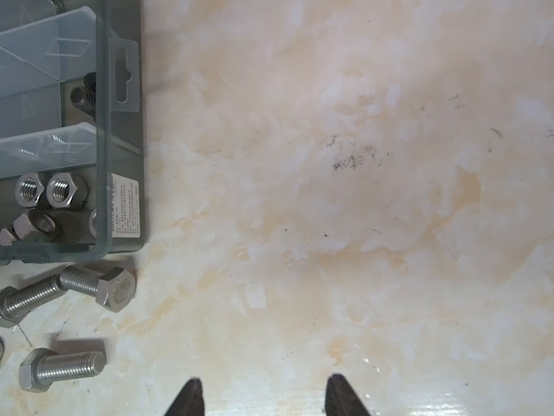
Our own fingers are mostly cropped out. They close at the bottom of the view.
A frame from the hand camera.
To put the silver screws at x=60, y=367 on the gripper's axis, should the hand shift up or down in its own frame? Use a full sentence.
For pointing at the silver screws at x=60, y=367, the required vertical shift in the gripper's own frame is down.
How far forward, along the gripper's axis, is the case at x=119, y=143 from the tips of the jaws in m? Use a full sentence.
The fingertips would draw even with the case at x=119, y=143 after a forward move of 0.126 m.
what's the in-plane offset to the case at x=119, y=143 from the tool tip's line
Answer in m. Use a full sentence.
Depth aside, aligning with the case at x=119, y=143 needs a move of 0.092 m left and 0.042 m up.
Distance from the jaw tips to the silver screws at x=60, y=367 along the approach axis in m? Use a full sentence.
The axial distance from the jaws to the silver screws at x=60, y=367 is 0.084 m.
